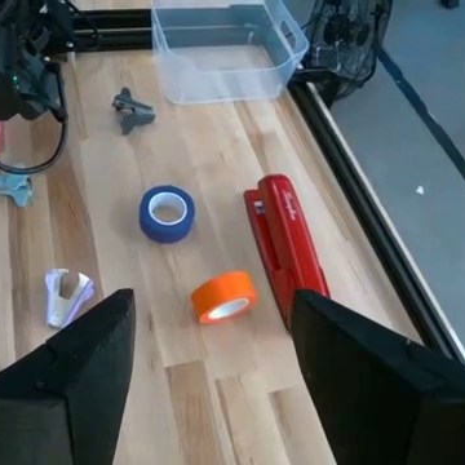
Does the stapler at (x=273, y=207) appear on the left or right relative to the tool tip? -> Right.
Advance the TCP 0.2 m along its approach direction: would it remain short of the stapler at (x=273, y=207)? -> Yep.
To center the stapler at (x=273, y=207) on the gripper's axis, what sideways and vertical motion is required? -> Right 0.091 m / down 0.075 m.
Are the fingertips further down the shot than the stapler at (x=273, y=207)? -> Yep.
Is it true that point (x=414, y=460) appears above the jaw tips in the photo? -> Nope.
